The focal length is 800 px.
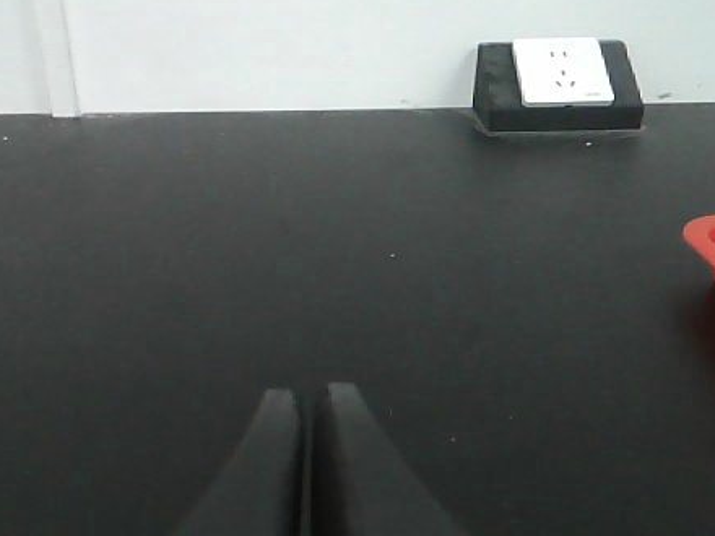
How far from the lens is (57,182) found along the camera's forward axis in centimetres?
66.7

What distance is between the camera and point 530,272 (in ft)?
1.734

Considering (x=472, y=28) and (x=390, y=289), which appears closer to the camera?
(x=390, y=289)

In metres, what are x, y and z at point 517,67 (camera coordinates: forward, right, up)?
(0.800, 0.159, 0.199)

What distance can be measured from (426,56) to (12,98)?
444 millimetres

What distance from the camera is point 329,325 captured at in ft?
1.535

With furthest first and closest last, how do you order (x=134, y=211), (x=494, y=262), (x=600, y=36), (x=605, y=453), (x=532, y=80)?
(x=600, y=36), (x=532, y=80), (x=134, y=211), (x=494, y=262), (x=605, y=453)

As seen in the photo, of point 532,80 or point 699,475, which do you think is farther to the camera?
point 532,80

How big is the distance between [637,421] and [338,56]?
55.4 centimetres

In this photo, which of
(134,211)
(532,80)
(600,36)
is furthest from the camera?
(600,36)

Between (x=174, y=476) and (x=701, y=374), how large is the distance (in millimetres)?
270

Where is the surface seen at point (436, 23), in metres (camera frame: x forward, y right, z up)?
(0.827, 0.082, 0.253)

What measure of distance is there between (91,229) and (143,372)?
0.652 feet

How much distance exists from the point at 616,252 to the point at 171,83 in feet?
1.660

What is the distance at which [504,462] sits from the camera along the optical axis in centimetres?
36.6

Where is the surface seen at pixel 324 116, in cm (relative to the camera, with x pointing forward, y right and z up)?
(83.8, -3.4, 16.0)

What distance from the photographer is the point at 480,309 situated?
485 mm

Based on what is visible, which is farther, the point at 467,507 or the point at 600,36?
the point at 600,36

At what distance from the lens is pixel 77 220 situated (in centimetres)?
59.8

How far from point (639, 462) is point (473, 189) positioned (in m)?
0.326

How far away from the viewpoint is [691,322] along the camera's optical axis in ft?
1.552

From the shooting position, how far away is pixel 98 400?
0.400m

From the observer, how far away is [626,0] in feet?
2.717
